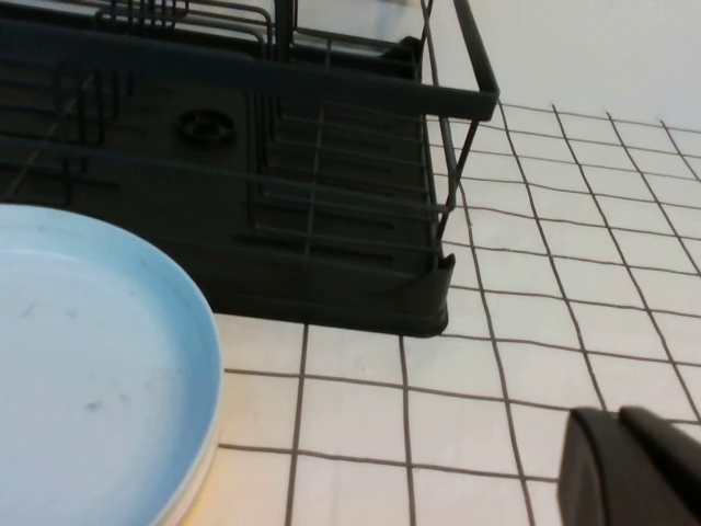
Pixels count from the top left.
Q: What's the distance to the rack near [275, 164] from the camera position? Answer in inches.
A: 17.2 in
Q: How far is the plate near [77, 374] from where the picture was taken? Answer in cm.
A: 27.5 cm
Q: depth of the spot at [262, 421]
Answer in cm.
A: 29.4 cm
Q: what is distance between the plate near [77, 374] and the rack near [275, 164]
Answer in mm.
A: 207 mm
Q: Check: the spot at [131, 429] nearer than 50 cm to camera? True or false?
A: true
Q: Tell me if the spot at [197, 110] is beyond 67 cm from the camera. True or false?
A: false
